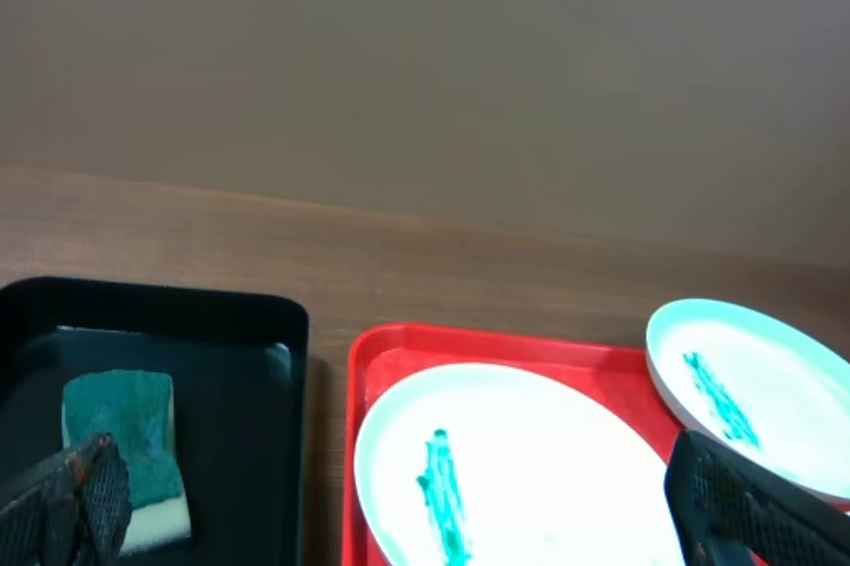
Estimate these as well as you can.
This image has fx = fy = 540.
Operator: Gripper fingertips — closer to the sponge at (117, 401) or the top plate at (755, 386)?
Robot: The sponge.
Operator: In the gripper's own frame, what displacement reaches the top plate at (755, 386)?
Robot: Right by 28.0 cm / down by 19.5 cm / forward by 26.8 cm.
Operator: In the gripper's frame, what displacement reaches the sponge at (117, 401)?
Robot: Left by 14.3 cm / down by 10.9 cm / forward by 14.7 cm.
